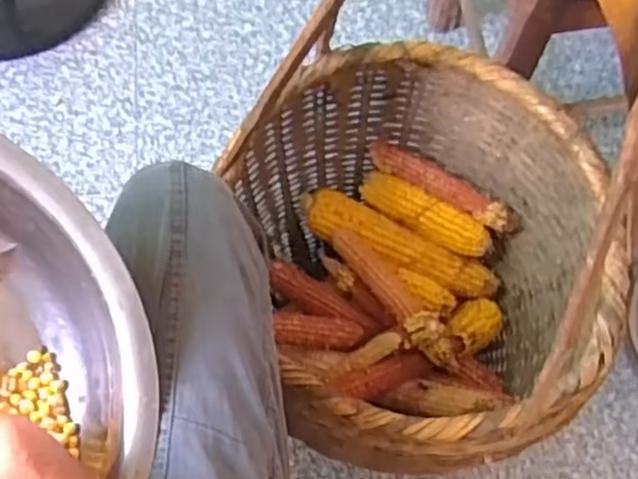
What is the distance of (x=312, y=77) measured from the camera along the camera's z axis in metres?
0.727

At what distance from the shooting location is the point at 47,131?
40.99 inches

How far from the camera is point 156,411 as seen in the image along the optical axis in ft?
1.400

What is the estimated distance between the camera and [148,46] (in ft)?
3.688

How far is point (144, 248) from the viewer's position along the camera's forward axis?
0.481m

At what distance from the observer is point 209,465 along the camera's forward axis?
1.374 feet

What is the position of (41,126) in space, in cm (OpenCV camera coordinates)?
(-39.9, -15.7, 104.7)

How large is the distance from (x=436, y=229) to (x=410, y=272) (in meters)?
0.058

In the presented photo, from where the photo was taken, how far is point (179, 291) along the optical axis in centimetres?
46.6

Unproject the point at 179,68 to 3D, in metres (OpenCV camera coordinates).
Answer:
(-0.211, -0.243, 1.110)

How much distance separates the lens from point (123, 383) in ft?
1.424

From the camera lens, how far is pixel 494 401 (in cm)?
74.1

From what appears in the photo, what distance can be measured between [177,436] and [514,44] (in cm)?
63.7

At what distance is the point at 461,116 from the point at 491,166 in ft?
0.216

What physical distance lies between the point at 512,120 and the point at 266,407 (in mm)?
463

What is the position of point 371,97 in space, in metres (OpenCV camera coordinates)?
(0.052, -0.146, 0.828)
